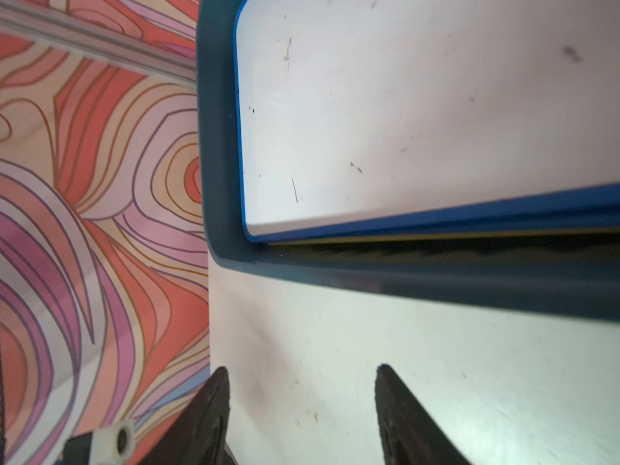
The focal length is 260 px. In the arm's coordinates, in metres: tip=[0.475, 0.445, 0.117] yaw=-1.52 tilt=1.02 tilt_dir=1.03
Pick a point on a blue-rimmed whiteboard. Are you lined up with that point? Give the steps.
Blue-rimmed whiteboard: at (424, 115)
Spot straight below the gripper: (441, 330)
Offset right in the picture ≈ 0.015 m (as if seen from straight overhead; perspective puts the point's pixel left of the landing spot)
Offset up in the picture ≈ 0.102 m
Picture right, in the arm's axes = (cos(yaw), sin(yaw)) = (cos(-1.52), sin(-1.52)) = (0.051, -0.999)
Picture up, in the arm's axes = (-sin(yaw), cos(yaw)) = (0.999, 0.051)
Move = offset right × picture right + offset up × picture up = 0.015 × (0.051, -0.999) + 0.102 × (0.999, 0.051) = (0.103, -0.010) m
Goal = tip + move = (0.475, 0.445) + (0.103, -0.010) = (0.578, 0.435) m
Distance to move = √(0.103² + (-0.010)²) = 0.103 m
Lined up (within 0.02 m)? 0.103 ≥ 0.02, so no
